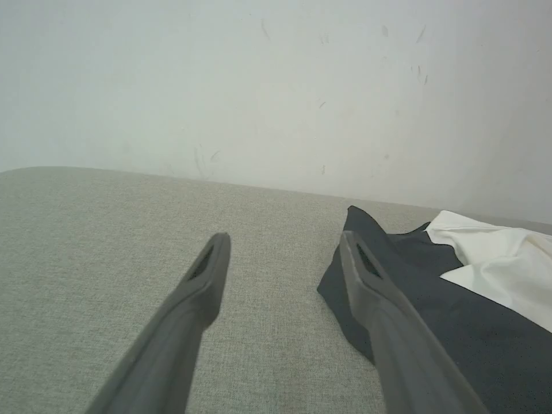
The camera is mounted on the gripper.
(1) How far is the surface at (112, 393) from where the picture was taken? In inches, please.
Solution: The depth is 2.1 in.
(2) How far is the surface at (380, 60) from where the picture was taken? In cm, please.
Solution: I'd say 47.7 cm.
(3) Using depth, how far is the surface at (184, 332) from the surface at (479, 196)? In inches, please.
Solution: Roughly 29.3 in.
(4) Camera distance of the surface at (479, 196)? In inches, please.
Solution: That's 24.5 in.
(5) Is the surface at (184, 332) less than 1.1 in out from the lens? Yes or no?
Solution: No
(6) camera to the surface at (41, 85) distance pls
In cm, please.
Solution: Maybe 51.5 cm.
